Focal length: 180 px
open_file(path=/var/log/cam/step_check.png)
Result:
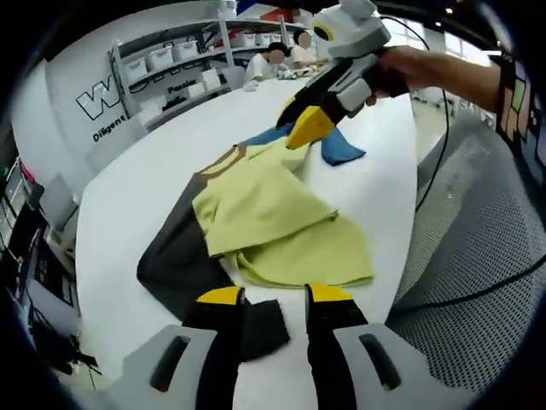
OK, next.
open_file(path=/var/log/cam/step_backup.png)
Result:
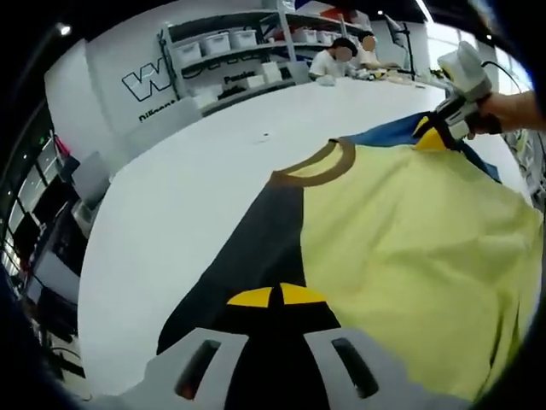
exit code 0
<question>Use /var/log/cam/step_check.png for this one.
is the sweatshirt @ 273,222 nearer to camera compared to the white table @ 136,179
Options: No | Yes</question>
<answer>Yes</answer>
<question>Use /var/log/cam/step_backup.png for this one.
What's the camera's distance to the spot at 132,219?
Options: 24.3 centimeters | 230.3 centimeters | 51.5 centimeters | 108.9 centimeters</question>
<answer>24.3 centimeters</answer>
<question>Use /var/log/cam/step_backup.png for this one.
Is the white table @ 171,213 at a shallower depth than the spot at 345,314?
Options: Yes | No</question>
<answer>No</answer>
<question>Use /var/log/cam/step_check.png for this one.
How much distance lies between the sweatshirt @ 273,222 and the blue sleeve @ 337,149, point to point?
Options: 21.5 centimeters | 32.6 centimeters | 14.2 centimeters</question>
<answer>21.5 centimeters</answer>
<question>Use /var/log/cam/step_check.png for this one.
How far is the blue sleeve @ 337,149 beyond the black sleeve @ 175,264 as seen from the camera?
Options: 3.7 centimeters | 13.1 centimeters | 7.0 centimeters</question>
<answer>13.1 centimeters</answer>
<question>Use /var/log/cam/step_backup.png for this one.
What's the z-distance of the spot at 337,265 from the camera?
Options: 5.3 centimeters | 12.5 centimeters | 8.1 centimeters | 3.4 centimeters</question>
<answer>12.5 centimeters</answer>
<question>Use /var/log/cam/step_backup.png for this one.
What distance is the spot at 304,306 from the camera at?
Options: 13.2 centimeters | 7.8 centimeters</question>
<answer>7.8 centimeters</answer>
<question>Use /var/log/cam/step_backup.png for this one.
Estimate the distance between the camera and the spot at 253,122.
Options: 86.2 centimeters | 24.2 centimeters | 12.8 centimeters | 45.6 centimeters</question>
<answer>45.6 centimeters</answer>
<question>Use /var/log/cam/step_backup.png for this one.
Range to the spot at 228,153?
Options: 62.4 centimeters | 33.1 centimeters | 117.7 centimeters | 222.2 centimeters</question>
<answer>33.1 centimeters</answer>
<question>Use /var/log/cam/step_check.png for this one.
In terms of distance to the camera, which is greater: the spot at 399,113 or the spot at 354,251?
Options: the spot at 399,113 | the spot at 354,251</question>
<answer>the spot at 399,113</answer>
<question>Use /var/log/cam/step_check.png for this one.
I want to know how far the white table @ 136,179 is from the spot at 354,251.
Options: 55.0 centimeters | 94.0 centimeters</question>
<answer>55.0 centimeters</answer>
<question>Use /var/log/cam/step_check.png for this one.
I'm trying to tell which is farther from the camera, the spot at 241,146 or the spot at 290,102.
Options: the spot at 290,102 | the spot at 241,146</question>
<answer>the spot at 241,146</answer>
